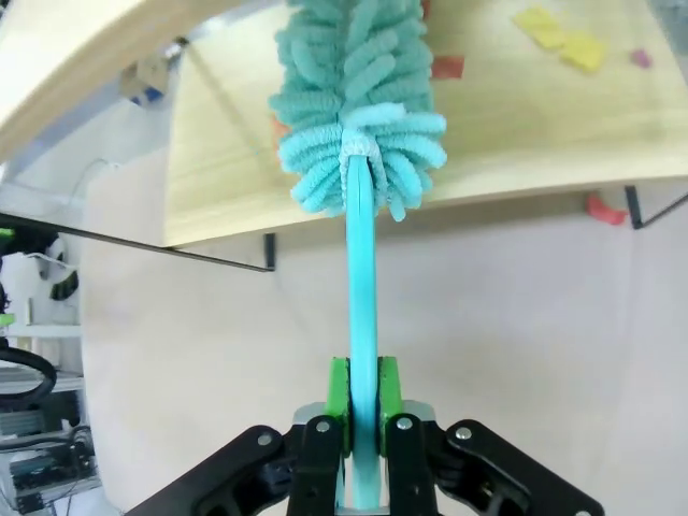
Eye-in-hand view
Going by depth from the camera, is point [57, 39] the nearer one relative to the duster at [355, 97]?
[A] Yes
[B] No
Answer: [A]
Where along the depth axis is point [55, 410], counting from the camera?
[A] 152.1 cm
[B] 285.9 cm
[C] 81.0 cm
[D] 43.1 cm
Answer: [A]
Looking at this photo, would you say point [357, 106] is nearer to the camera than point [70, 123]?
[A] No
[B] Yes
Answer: [B]
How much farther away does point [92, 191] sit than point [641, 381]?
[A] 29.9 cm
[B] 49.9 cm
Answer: [A]
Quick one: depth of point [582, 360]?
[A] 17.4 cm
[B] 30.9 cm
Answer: [B]
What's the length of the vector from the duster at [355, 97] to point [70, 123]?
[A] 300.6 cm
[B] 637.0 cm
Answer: [A]
